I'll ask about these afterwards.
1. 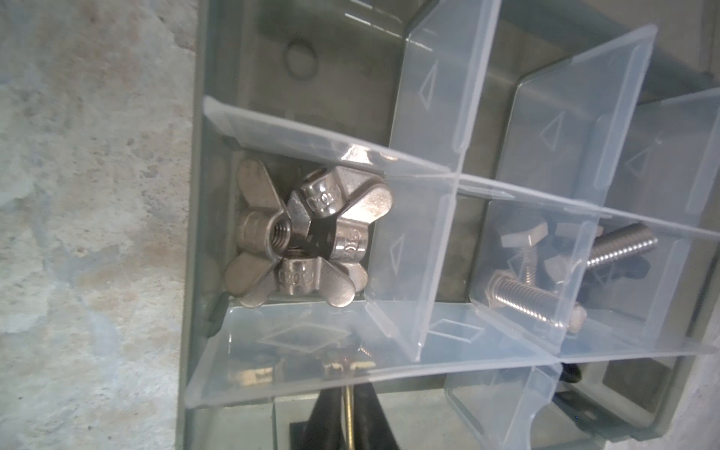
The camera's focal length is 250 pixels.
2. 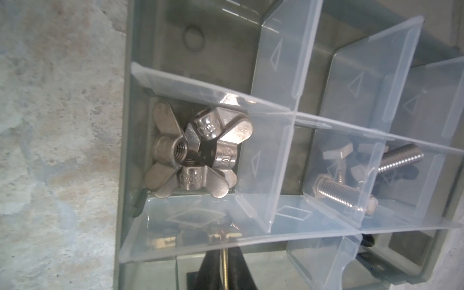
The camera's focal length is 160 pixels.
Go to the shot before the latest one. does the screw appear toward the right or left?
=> right
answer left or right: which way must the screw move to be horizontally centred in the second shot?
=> left
